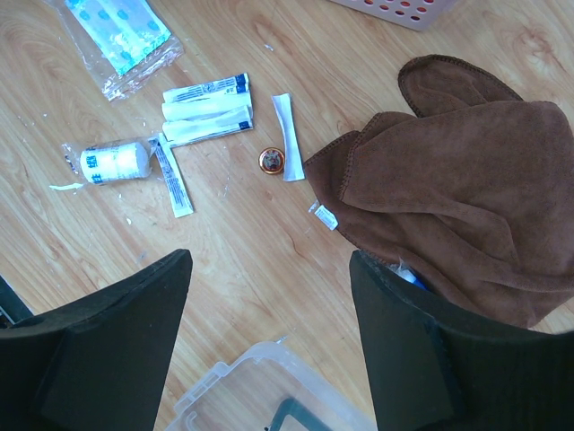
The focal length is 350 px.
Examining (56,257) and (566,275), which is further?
(56,257)

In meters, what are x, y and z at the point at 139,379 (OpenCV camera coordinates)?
(-0.041, 0.047, 0.098)

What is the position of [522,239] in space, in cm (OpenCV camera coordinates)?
(21.4, 2.3, 31.0)

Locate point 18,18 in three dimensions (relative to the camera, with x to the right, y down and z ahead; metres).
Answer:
(-0.261, -0.191, 0.340)

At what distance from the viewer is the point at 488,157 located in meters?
0.308

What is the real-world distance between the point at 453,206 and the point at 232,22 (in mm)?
269

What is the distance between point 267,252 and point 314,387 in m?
0.144

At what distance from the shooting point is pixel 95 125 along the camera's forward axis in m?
0.343

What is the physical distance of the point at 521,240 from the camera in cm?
31.0

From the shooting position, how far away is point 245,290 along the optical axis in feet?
1.136

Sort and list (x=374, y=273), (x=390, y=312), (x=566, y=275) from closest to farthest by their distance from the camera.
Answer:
(x=390, y=312) < (x=374, y=273) < (x=566, y=275)

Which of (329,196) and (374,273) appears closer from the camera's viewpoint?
(374,273)

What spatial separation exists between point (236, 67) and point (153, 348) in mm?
294

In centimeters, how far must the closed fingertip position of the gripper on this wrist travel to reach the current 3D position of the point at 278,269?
19.9

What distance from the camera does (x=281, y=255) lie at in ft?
1.131

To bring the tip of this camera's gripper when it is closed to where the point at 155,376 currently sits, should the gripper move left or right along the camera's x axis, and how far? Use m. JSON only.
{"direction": "left", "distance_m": 0.035}

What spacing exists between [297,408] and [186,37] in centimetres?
38.3

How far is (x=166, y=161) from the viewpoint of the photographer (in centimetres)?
33.7

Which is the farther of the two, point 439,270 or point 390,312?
point 439,270

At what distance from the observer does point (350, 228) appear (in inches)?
13.14

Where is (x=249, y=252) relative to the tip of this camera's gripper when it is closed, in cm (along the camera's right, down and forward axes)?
(-2.8, 2.0, 19.6)

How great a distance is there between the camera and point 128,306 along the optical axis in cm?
9.1

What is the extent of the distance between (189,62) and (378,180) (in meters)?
0.214

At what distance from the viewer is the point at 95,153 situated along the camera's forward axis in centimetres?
31.2

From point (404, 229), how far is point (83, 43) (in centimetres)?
36.0

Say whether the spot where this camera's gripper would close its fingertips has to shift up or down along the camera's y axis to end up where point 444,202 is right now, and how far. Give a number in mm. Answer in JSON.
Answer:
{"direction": "up", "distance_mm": 29}

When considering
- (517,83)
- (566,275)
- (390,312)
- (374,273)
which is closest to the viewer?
(390,312)
